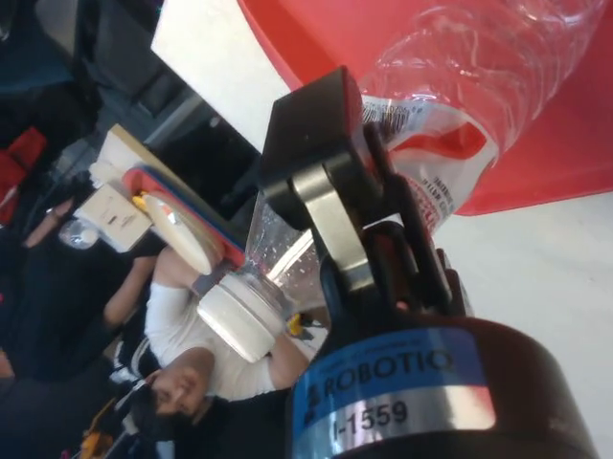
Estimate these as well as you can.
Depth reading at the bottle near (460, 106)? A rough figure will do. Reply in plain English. 0.2 metres or so.
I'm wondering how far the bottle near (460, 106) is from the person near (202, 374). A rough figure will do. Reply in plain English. The distance is about 1.8 metres.
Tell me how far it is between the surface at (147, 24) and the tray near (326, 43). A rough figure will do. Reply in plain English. That's roughly 1.1 metres.
